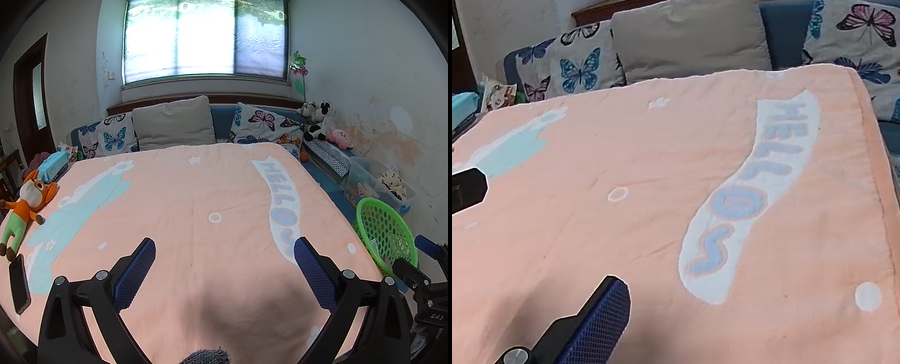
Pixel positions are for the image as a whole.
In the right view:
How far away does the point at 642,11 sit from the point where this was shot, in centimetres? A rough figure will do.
around 134 cm
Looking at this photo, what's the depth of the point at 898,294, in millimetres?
around 217 mm
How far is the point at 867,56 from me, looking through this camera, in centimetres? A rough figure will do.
around 105 cm
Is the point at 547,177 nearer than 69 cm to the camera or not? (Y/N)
Y
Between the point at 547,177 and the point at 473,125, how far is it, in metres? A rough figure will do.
around 0.53 m
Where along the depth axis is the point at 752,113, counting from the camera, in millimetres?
around 522 mm
